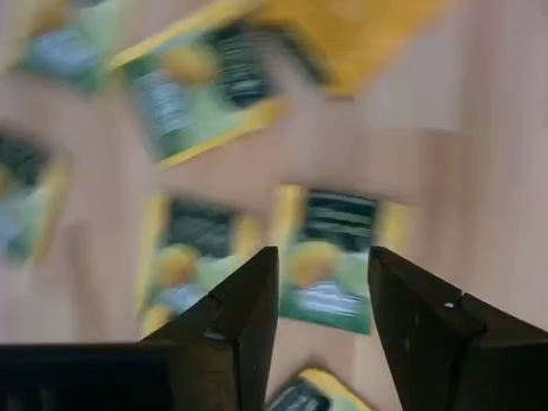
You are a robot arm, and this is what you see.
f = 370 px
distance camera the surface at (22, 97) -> The surface at (22, 97) lies at roughly 224 mm from the camera.
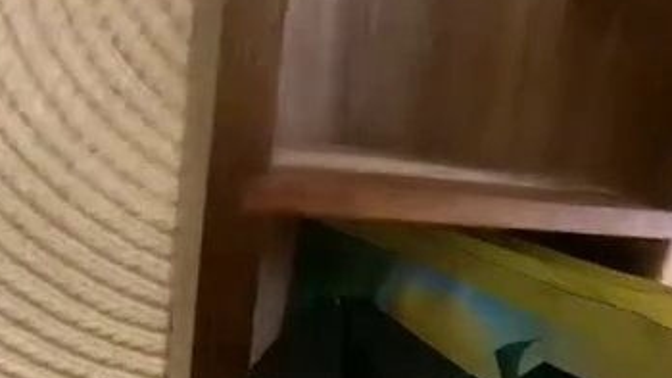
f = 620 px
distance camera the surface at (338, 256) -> The surface at (338, 256) lies at roughly 110 mm from the camera.
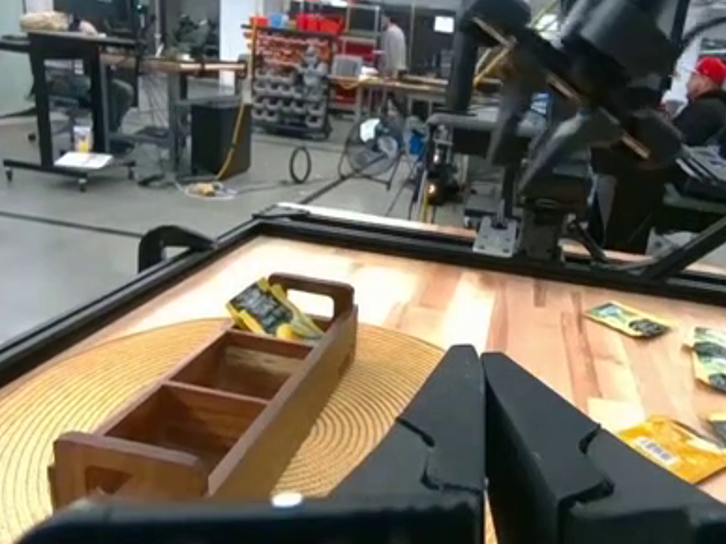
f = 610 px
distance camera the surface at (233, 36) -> The surface at (233, 36) lies at roughly 4680 mm from the camera.
